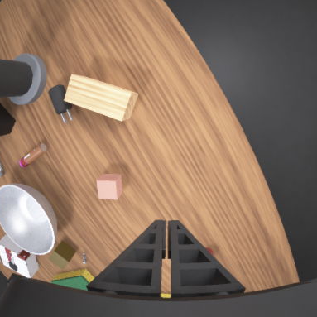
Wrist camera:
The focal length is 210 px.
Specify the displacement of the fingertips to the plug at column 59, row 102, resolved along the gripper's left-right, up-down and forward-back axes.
Travel 16.2 centimeters to the left, 4.4 centimeters up and 20.1 centimeters forward.
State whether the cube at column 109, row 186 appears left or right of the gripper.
Left, I think.
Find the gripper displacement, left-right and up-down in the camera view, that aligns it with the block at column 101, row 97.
8.7 centimeters to the left and 4.9 centimeters up.
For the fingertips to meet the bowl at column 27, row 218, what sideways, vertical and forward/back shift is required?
Should be 30.0 centimeters to the left, 18.6 centimeters down and 20.1 centimeters forward.
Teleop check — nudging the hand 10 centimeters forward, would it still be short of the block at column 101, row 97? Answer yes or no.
Yes.
